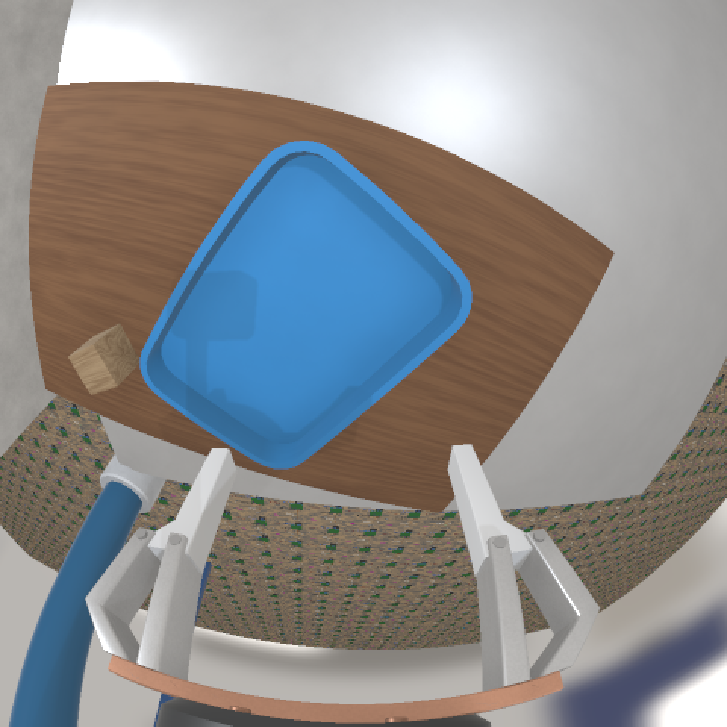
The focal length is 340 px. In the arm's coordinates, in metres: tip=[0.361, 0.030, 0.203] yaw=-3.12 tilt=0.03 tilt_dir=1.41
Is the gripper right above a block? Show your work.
Block: pixel (105, 359)
Going straight down, the gripper lands at: (348, 324)
Error right in the picture ≈ -0.217 m
Error up in the picture ≈ -0.004 m
Picture right, in the arm's axes = (cos(yaw), sin(yaw)) = (cos(-3.12), sin(-3.12)) = (-1.000, -0.022)
Picture up, in the arm's axes = (-sin(yaw), cos(yaw)) = (0.022, -1.000)
Move = error right × picture right + error up × picture up = -0.217 × (-1.000, -0.022) + (-0.004) × (0.022, -1.000) = (0.217, 0.009) m
Target = tip + move = (0.361, 0.030) + (0.217, 0.009) = (0.578, 0.039) m
Distance to move = √(0.217² + 0.009²) = 0.217 m
Lined up (within 0.02 m)? 0.217 ≥ 0.02, so no
